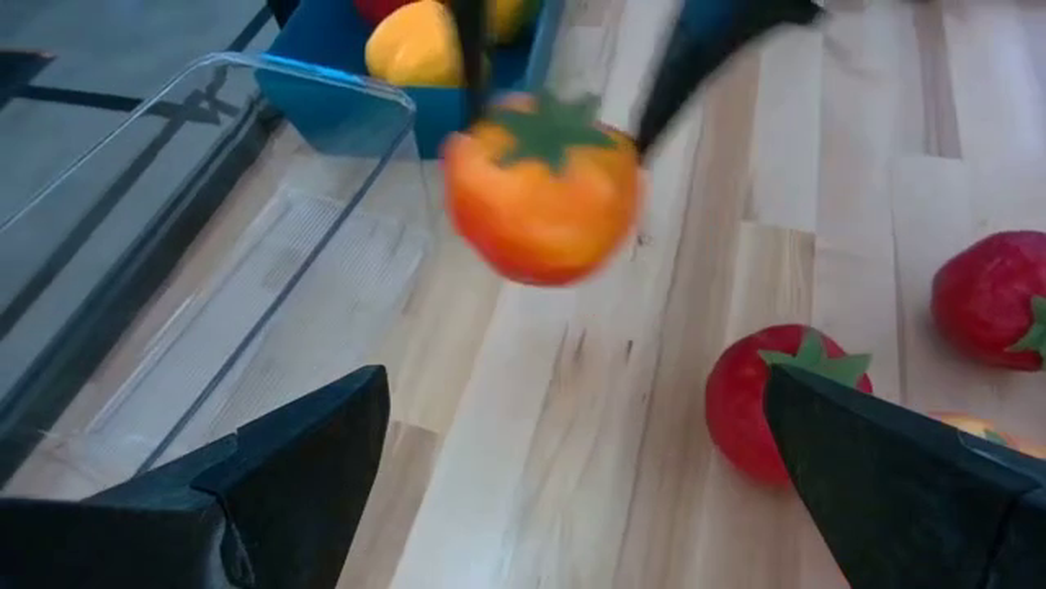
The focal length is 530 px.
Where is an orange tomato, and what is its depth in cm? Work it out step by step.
Position in the image: (540, 166)
Edges: (481, 121), (611, 252)
Size in the image = √((611 − 481)² + (252 − 121)²) = 185 px
Actual size ≈ 6.7 cm
Depth = focal length × actual size ÷ size in the image = 530 × 6.7 ÷ 185 = 19.2 cm
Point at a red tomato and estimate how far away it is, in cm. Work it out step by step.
Position in the image: (989, 283)
Edges: (988, 238), (988, 362)
Size in the image = 362 − 238 = 124 px
Actual size ≈ 5.8 cm
Depth = focal length × actual size ÷ size in the image = 530 × 5.8 ÷ 124 = 24.8 cm
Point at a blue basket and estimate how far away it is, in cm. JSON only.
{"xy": [324, 35], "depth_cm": 41.3}
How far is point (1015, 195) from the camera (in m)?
0.320
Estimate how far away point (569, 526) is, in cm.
24.9
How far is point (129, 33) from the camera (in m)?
2.122
